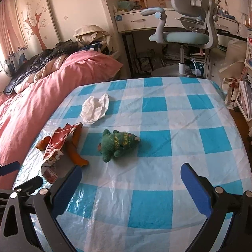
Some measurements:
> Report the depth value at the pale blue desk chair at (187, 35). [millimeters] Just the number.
505
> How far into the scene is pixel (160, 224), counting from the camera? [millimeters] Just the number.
111
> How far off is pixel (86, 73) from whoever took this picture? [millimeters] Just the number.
539
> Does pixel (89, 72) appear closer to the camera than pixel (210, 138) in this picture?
no
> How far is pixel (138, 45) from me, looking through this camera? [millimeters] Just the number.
1413
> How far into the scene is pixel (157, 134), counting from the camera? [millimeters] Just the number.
214
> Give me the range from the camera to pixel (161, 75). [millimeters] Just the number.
937
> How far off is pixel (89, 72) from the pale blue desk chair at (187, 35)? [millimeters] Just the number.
597
